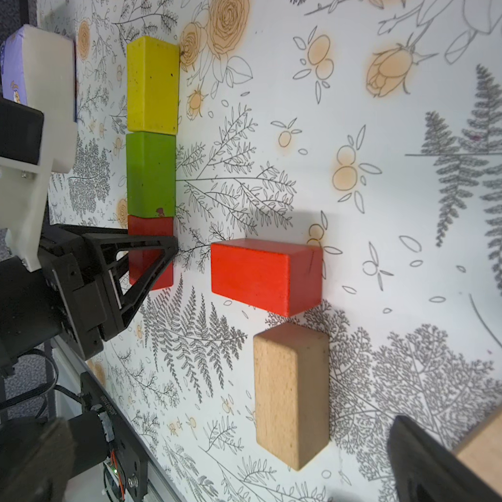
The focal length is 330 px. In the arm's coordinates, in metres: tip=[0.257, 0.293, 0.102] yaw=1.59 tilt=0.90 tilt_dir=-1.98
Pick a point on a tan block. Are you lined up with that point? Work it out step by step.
Tan block: pixel (290, 348)
Going straight down, the gripper lands at: (375, 345)
Offset right in the image ~ -0.029 m
Offset up in the image ~ -0.002 m
Image right, in the arm's axes = (cos(yaw), sin(yaw)) = (cos(1.59), sin(1.59)) = (-0.019, 1.000)
Image up, in the arm's axes = (-sin(yaw), cos(yaw)) = (-1.000, -0.019)
Move = offset right * image right + offset up * image up = -0.029 * (-0.019, 1.000) + (-0.002) * (-1.000, -0.019) = (0.003, -0.029) m
Target = tip + move = (0.257, 0.293) + (0.003, -0.029) = (0.260, 0.264) m
Distance to move = sqrt(0.003**2 + (-0.029)**2) = 0.029 m
Lined up (within 0.02 m)? 0.029 >= 0.02, so no
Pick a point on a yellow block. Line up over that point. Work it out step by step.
Yellow block: pixel (151, 53)
Going straight down, the gripper lands at: (375, 345)
Offset right in the image ~ -0.157 m
Offset up in the image ~ 0.161 m
Image right, in the arm's axes = (cos(yaw), sin(yaw)) = (cos(1.59), sin(1.59)) = (-0.019, 1.000)
Image up, in the arm's axes = (-sin(yaw), cos(yaw)) = (-1.000, -0.019)
Move = offset right * image right + offset up * image up = -0.157 * (-0.019, 1.000) + 0.161 * (-1.000, -0.019) = (-0.158, -0.160) m
Target = tip + move = (0.257, 0.293) + (-0.158, -0.160) = (0.099, 0.133) m
Distance to move = sqrt((-0.158)**2 + (-0.160)**2) = 0.225 m
Lined up to begin with (within 0.02 m)? 0.225 >= 0.02, so no
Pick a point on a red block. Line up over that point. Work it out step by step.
Red block: pixel (267, 273)
Going straight down, the gripper lands at: (375, 345)
Offset right in the image ~ -0.042 m
Offset up in the image ~ 0.030 m
Image right, in the arm's axes = (cos(yaw), sin(yaw)) = (cos(1.59), sin(1.59)) = (-0.019, 1.000)
Image up, in the arm's axes = (-sin(yaw), cos(yaw)) = (-1.000, -0.019)
Move = offset right * image right + offset up * image up = -0.042 * (-0.019, 1.000) + 0.030 * (-1.000, -0.019) = (-0.029, -0.043) m
Target = tip + move = (0.257, 0.293) + (-0.029, -0.043) = (0.228, 0.250) m
Distance to move = sqrt((-0.029)**2 + (-0.043)**2) = 0.052 m
Lined up to begin with (within 0.02 m)? 0.052 >= 0.02, so no
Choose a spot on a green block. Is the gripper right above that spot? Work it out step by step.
Green block: pixel (151, 148)
Going straight down, the gripper lands at: (375, 345)
Offset right in the image ~ -0.165 m
Offset up in the image ~ 0.101 m
Image right, in the arm's axes = (cos(yaw), sin(yaw)) = (cos(1.59), sin(1.59)) = (-0.019, 1.000)
Image up, in the arm's axes = (-sin(yaw), cos(yaw)) = (-1.000, -0.019)
Move = offset right * image right + offset up * image up = -0.165 * (-0.019, 1.000) + 0.101 * (-1.000, -0.019) = (-0.098, -0.167) m
Target = tip + move = (0.257, 0.293) + (-0.098, -0.167) = (0.159, 0.126) m
Distance to move = sqrt((-0.098)**2 + (-0.167)**2) = 0.194 m
Lined up (within 0.02 m)? 0.194 >= 0.02, so no
